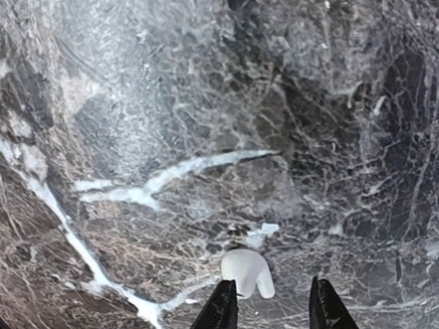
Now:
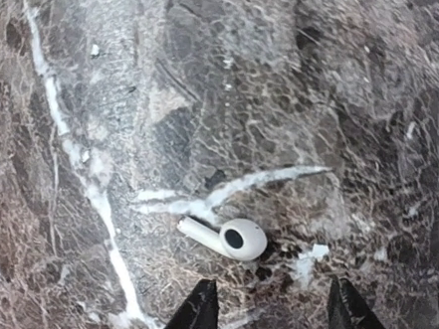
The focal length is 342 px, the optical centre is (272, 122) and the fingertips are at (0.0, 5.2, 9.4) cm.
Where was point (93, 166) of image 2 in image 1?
[26, 161]
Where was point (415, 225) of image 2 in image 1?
[376, 202]
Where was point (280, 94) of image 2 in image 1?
[210, 71]
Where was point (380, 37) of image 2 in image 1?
out of view
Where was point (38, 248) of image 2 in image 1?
[4, 235]
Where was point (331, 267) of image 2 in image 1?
[283, 242]
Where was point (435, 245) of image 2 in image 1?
[397, 219]
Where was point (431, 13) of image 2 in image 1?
out of view
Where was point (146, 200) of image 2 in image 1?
[85, 190]
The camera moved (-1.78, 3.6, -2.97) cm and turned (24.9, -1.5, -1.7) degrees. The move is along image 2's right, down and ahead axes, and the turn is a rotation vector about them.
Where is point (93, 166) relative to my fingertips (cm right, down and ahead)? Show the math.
Match in image 1: (26, 161)
Lens distortion: noticeable, but triangulation still works here
Without the rotation = (26, 161) rotated by (-24.9, 1.5, 1.7) degrees = (-1, 319)
Parallax in y = 319 − 166 = 153 px
Pixels from centre = 319 − 122 = 197 px
Depth = (focal length × move down − pixels from centre × move ahead) / parallax = (342 × 3.6 − 197 × (-2.97)) / 153 = (1231.2 − (-585.09)) / 153 = 1816.29 / 153 = 11.9 cm
Right of the camera ≈ -6.9 cm
Down from the camera ≈ 1.7 cm
Offset = (right, down, depth) − fingertips = (-6.9, 1.7, 11.9) − (0.0, 5.2, 9.4) = (-6.9, -3.5, 2.5) cm
Between the fingers? no
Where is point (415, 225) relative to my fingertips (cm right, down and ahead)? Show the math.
Match in image 1: (376, 202)
Lens distortion: noticeable, but triangulation still works here
Without the rotation = (376, 202) rotated by (-24.9, 1.5, 1.7) degrees = (407, 396)
Parallax in y = 396 − 225 = 171 px
Pixels from centre = 396 − 122 = 274 px
Depth = (focal length × move down − pixels from centre × move ahead) / parallax = (342 × 3.6 − 274 × (-2.97)) / 171 = (1231.2 − (-813.78)) / 171 = 2044.98 / 171 = 12.0 cm
Right of the camera ≈ 5.5 cm
Down from the camera ≈ 3.9 cm
Offset = (right, down, depth) − fingertips = (5.5, 3.9, 12.0) − (0.0, 5.2, 9.4) = (5.5, -1.3, 2.6) cm
Between the fingers? no
